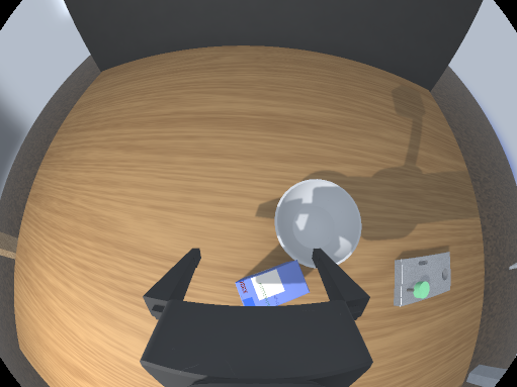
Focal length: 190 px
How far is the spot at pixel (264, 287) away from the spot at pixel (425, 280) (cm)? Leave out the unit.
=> 26.8
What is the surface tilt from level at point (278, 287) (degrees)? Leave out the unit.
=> 0
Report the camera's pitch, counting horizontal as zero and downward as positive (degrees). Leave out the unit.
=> 68
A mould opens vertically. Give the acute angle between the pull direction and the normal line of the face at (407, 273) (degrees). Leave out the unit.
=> 1
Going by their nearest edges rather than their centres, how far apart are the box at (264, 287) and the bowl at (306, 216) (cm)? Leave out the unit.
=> 0.4
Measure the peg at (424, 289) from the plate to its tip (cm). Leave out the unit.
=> 1.3
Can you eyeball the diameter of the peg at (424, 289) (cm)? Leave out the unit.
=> 2.6
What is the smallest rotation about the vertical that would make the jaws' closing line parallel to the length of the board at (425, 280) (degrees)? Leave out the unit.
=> 4
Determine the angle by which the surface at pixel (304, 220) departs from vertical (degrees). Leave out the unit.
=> 90
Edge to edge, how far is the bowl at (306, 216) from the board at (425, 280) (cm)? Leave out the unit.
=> 9.2
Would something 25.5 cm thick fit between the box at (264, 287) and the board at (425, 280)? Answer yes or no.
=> No.
